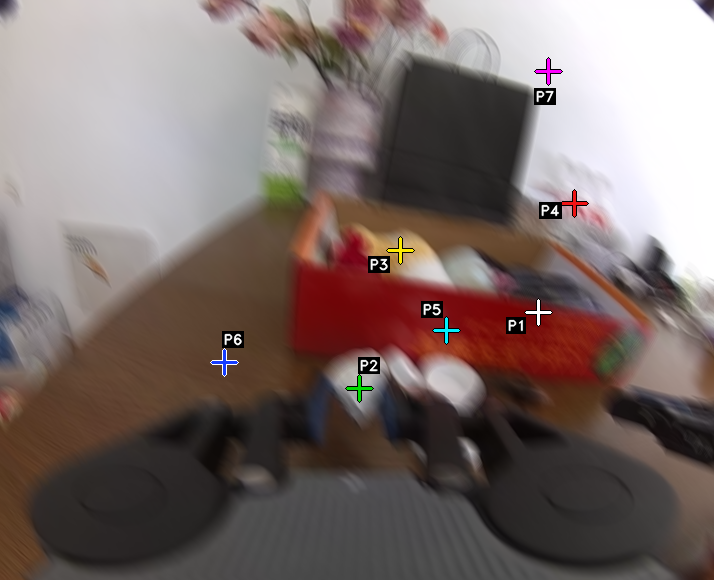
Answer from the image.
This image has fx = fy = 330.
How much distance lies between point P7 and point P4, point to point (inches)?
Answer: It comes to 12.4 in.
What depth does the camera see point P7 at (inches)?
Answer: 20.4 in from the camera.
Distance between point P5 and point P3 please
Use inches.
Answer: 4.4 in
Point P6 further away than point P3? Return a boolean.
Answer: False
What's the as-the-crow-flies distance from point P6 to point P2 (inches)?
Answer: I get 4.7 in.
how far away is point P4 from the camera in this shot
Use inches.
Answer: The depth is 24.0 in.
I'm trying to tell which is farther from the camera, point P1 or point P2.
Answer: Point P1 is further away.
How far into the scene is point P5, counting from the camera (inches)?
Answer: It's roughly 8.5 in from the lens.
